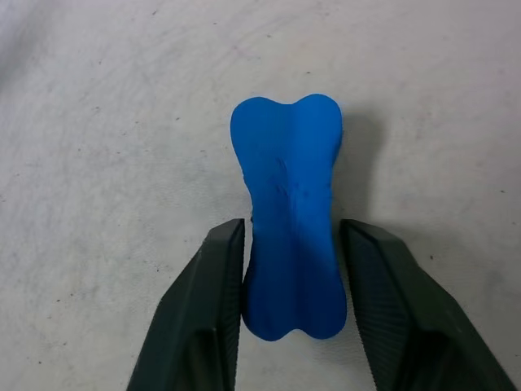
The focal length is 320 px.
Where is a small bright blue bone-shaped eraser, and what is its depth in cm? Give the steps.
Pixel: (286, 144)
Edge pixels: (285, 104), (292, 329)
Apparent size = √((292 − 285)² + (329 − 104)²) = 225 px
Real size ≈ 6.8 cm
Distance = focal length × real size ÷ apparent size = 320 × 6.8 ÷ 225 = 9.7 cm
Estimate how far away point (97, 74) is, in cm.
16.7
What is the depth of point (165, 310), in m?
0.065
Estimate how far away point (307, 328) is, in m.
0.084
